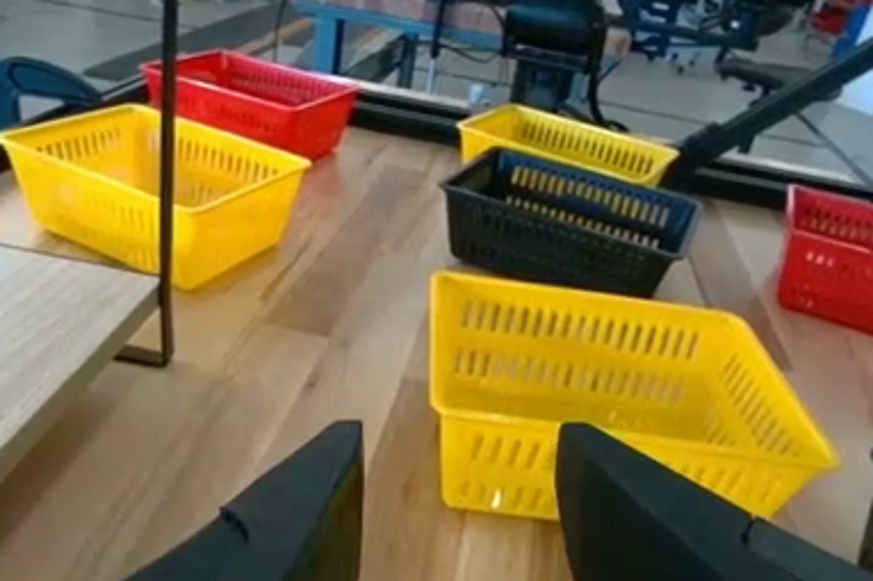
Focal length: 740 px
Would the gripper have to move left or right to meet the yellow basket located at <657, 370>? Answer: Pretty sure it's right.
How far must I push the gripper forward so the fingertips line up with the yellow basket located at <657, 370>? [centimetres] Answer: Estimated 23.9 centimetres.
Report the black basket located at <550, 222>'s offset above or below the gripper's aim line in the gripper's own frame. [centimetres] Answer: It's 3.4 centimetres down in the gripper's frame.
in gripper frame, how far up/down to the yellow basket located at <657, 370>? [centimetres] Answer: It's 8.7 centimetres down.
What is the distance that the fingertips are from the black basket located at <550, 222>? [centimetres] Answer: 34.8 centimetres.
